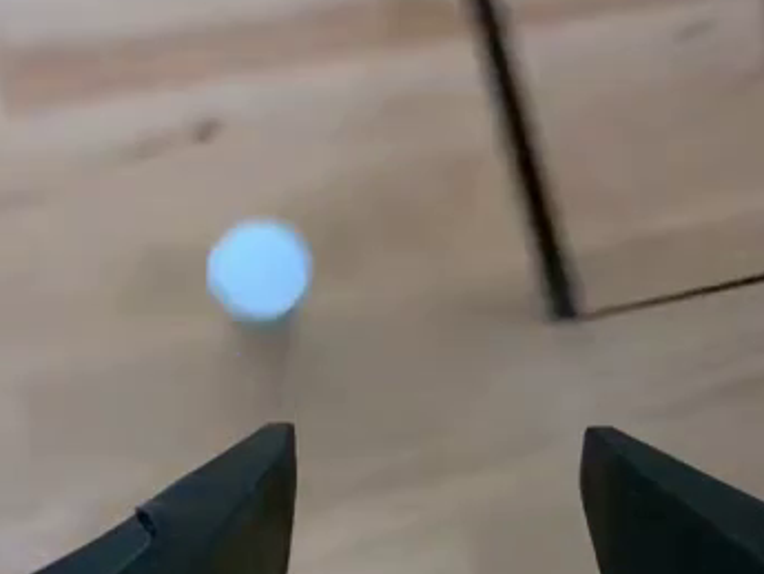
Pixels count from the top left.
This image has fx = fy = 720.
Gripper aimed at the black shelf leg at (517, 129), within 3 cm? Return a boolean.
false
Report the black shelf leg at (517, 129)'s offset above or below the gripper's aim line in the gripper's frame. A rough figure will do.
You'd move 4 cm up.
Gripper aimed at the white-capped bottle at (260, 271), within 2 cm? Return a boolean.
false
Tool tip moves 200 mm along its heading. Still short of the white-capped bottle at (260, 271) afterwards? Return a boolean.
false
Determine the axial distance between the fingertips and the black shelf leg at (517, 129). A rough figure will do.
About 19 cm along the axis.
